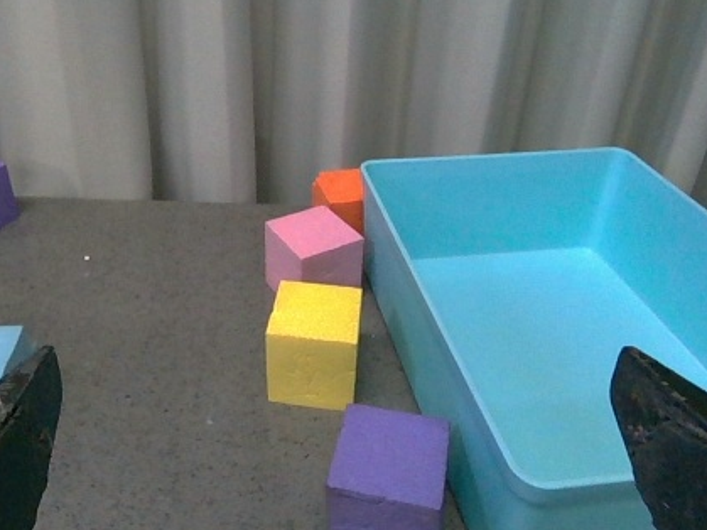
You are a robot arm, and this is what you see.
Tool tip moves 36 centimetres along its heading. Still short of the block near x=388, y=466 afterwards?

No.

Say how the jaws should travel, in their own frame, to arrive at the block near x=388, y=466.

Move 0.054 metres right, 0.216 metres down and 0.158 metres forward.

